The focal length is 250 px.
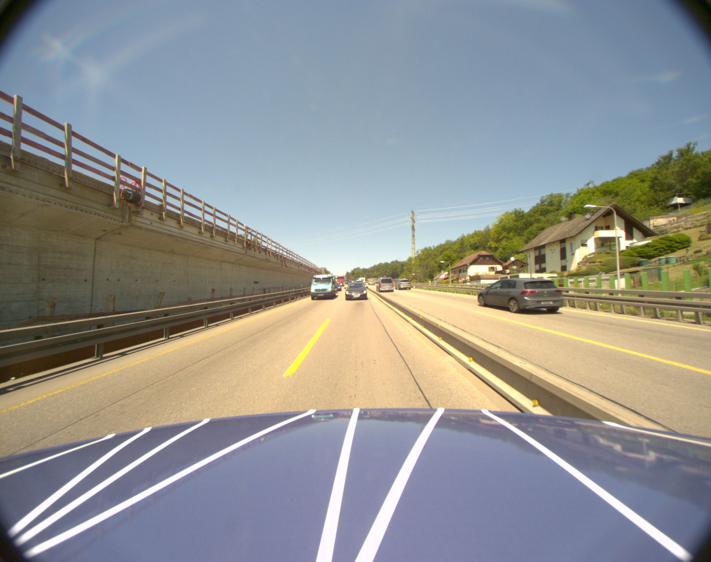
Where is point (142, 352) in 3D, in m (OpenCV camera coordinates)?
(-5.75, 1.83, 6.69)

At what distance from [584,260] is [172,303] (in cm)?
5253

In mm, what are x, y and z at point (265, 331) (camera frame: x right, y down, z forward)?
(-3220, 1686, 8779)

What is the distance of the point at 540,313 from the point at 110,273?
15.8 metres

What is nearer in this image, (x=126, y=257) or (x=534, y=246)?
(x=126, y=257)

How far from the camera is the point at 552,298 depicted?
8.47 m

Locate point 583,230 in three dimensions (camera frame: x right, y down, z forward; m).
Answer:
(35.60, -8.27, 39.20)

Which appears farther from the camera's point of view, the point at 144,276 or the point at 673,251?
the point at 673,251

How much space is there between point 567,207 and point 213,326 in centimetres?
10451

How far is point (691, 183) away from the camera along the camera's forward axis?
57.9 m

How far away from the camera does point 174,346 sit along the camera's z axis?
7.23 meters

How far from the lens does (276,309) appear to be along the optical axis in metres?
15.9

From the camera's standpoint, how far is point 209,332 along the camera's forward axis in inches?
363

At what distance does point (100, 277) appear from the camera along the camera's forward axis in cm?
904

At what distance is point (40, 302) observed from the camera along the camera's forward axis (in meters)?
7.31

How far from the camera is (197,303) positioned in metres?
12.3

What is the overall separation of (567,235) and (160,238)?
173ft

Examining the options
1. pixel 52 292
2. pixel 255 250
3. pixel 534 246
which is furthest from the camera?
pixel 534 246

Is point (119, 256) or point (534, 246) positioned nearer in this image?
point (119, 256)

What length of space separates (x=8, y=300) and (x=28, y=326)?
85cm

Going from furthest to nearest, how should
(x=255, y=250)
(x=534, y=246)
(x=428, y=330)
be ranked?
(x=534, y=246) → (x=255, y=250) → (x=428, y=330)

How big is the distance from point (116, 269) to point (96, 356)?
18.7 ft

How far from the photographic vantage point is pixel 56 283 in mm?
7694
